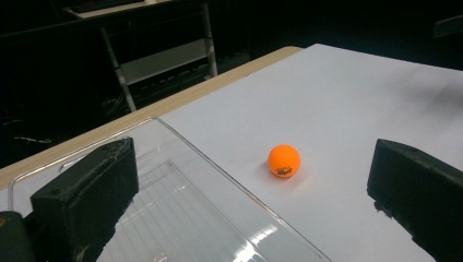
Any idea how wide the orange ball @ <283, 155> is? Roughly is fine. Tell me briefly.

Roughly 37 mm.

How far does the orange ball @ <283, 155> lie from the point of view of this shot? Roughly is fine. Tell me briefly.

It's roughly 288 mm from the lens.

